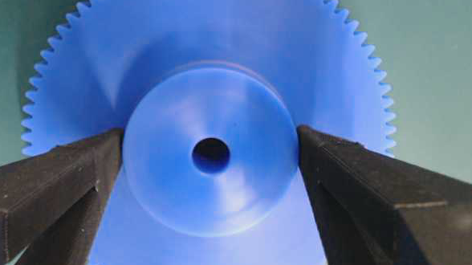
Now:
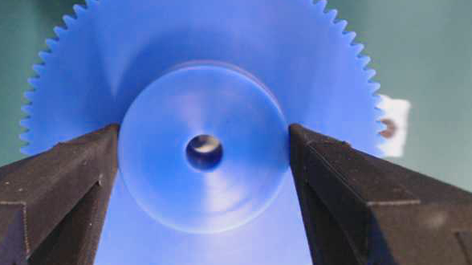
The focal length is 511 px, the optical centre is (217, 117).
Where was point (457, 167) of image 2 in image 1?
hidden
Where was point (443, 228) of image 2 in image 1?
on the gripper
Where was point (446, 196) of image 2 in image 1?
on the gripper
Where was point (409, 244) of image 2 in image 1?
on the gripper
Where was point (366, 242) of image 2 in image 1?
on the gripper
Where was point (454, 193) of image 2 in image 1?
on the gripper
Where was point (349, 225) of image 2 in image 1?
on the gripper
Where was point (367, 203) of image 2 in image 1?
on the gripper
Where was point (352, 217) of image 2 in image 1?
on the gripper
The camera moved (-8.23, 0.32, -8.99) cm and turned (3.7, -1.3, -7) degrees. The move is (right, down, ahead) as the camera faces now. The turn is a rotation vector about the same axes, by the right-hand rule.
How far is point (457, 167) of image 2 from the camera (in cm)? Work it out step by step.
Same point in image 1: hidden, so can't triangulate
Depth by eye ≈ 28.4 cm
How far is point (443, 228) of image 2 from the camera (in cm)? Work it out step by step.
Same point in image 1: it moves with the camera, so can't triangulate
Depth by eye ≈ 8.9 cm
